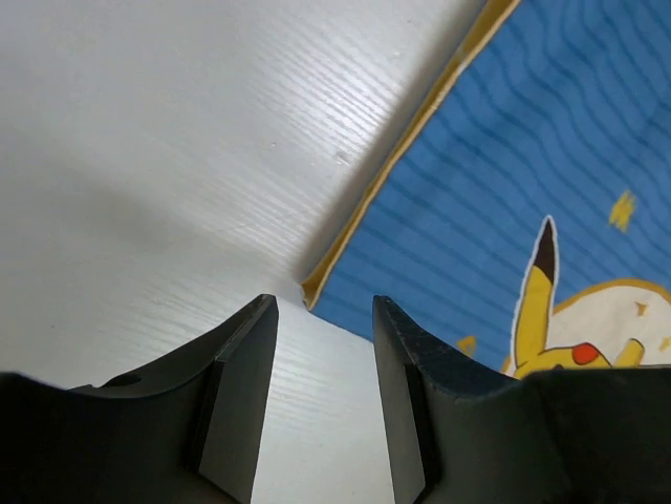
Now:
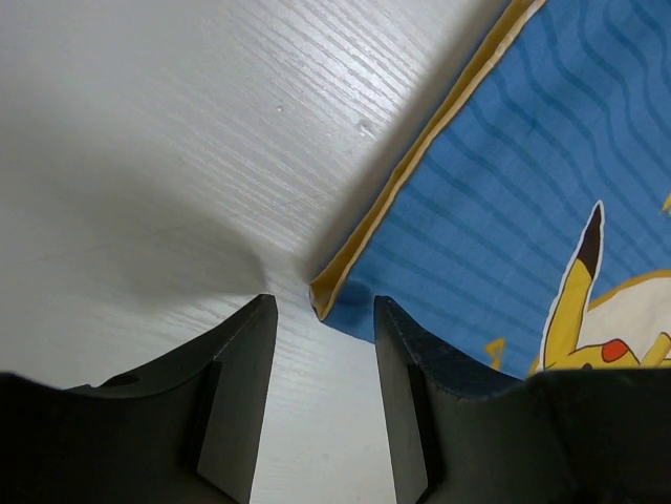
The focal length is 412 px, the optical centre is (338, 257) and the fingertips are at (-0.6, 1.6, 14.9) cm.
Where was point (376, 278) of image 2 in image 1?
[354, 277]
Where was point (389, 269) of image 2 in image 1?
[365, 269]
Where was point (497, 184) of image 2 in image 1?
[451, 200]
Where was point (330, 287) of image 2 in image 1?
[316, 285]
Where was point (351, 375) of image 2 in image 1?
[341, 366]
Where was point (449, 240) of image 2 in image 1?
[415, 247]
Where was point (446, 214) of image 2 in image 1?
[410, 225]
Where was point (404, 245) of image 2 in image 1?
[376, 249]
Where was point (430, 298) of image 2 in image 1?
[403, 296]
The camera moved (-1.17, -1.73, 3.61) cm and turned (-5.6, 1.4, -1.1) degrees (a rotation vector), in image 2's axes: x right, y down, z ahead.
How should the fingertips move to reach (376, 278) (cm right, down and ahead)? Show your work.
Same point in image 1: (354, 277)
Lens distortion: small
With the camera's turn undone = (354, 277) rotated by (5.6, -1.4, 1.1) degrees = (344, 237)
Disparity in y = 237 - 278 = -41 px
Pixels from centre = 237 - 257 = -20 px
Depth = (focal length * move down - pixels from centre * move ahead) / disparity = (412 * (-1.73) - (-20) * 3.61) / (-41) = (-712.76 - (-72.2)) / (-41) = -640.56 / (-41) = 15.6 cm
Right of the camera = (x - centre x) * depth / focal length = (376 - 338) * 15.6 / 412 = 1.4 cm
Down from the camera = (y - centre y) * depth / focal length = (278 - 257) * 15.6 / 412 = 0.8 cm
Offset = (right, down, depth) - fingertips = (1.4, 0.8, 15.6) - (-0.6, 1.6, 14.9) = (2.0, -0.8, 0.7) cm
Between the fingers? maybe
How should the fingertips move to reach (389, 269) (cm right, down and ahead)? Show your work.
Same point in image 1: (365, 269)
Lens distortion: small
With the camera's turn undone = (365, 269) rotated by (5.6, -1.4, 1.1) degrees = (355, 229)
Disparity in y = 229 - 269 = -40 px
Pixels from centre = 229 - 257 = -28 px
Depth = (focal length * move down - pixels from centre * move ahead) / disparity = (412 * (-1.73) - (-28) * 3.61) / (-40) = (-712.76 - (-101.08)) / (-40) = -611.68 / (-40) = 15.3 cm
Right of the camera = (x - centre x) * depth / focal length = (389 - 338) * 15.3 / 412 = 1.9 cm
Down from the camera = (y - centre y) * depth / focal length = (269 - 257) * 15.3 / 412 = 0.4 cm
Offset = (right, down, depth) - fingertips = (1.9, 0.4, 15.3) - (-0.6, 1.6, 14.9) = (2.5, -1.2, 0.4) cm
Between the fingers? maybe
